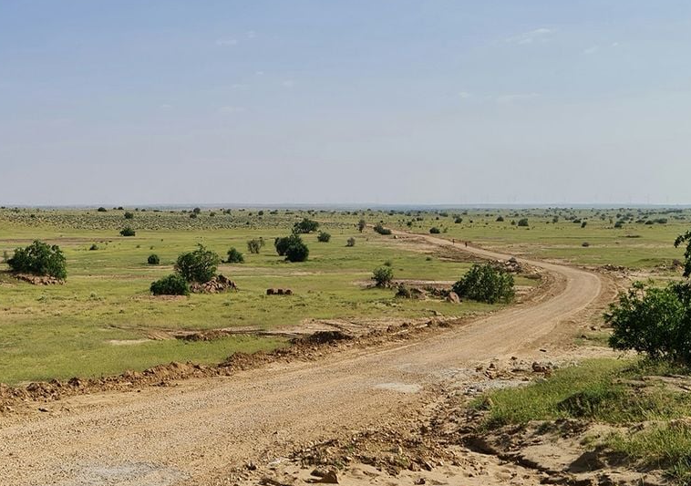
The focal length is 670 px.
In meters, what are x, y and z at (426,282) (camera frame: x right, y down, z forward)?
(6.47, 3.17, 54.47)

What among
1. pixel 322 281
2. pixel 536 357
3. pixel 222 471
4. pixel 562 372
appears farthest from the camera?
pixel 322 281

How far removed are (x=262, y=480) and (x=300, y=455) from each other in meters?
1.66

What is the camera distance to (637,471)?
1209cm

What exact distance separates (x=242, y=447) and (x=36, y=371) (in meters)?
10.6

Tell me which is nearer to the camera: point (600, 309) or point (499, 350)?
point (499, 350)

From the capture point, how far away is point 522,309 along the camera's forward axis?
135 feet

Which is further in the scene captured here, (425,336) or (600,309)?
(600,309)

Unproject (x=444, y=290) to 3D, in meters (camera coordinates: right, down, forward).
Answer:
(6.87, 3.31, 47.23)

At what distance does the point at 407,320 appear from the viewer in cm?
3543

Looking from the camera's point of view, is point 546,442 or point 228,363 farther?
point 228,363

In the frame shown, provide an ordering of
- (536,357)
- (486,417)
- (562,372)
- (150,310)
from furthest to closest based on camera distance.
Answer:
(150,310)
(536,357)
(562,372)
(486,417)

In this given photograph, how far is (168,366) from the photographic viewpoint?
889 inches

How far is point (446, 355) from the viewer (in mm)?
26561

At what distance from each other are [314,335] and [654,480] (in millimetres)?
19240

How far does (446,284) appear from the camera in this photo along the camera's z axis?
52983mm

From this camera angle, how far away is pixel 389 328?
32.2m

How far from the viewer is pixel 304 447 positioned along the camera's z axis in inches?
582

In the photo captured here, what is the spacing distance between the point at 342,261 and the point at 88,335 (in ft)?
145

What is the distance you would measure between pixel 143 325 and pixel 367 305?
13746 mm

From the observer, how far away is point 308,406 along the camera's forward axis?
1832 cm

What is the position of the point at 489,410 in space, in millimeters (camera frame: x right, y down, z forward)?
(3735, 4349, 17657)

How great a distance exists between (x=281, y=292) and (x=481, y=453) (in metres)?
31.4
